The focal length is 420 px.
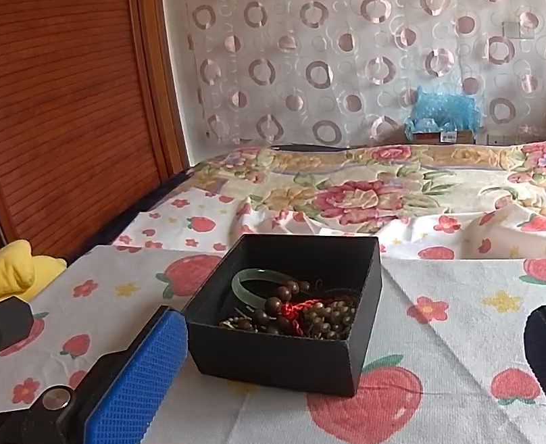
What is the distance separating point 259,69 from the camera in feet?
7.15

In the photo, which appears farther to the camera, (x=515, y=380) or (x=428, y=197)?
(x=428, y=197)

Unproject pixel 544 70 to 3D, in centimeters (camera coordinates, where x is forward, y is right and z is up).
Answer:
(162.6, 131.0, 74.5)

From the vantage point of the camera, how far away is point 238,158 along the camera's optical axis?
1.56 m

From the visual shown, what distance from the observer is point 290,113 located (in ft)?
7.33

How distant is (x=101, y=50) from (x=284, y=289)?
3.767 ft

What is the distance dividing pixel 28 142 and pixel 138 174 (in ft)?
1.58

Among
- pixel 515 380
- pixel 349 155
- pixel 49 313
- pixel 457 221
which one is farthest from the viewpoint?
pixel 349 155

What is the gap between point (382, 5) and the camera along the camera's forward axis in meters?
1.81

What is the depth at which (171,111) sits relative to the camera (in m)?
2.38

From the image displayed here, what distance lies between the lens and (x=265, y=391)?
0.953 ft

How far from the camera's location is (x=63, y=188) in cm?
106.6

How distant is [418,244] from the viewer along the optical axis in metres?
0.90

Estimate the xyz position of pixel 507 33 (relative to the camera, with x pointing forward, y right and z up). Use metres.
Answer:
(1.643, 1.110, 0.925)

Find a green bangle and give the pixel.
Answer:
(260, 284)

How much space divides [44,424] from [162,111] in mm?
1535

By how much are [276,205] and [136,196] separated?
49.9 cm

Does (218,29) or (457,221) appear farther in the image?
(218,29)
